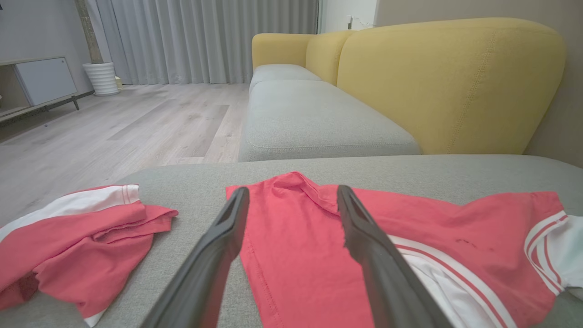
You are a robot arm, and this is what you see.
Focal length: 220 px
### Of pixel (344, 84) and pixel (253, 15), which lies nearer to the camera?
Pixel (344, 84).

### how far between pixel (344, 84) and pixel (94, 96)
Approx. 3.00m.

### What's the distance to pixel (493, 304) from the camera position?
Approx. 0.17m.

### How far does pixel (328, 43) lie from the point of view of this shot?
Approx. 1.72m.

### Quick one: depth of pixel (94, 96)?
Approx. 2.61m.

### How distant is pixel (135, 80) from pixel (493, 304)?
Approx. 4.39m.

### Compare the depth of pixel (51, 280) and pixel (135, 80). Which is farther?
Pixel (135, 80).

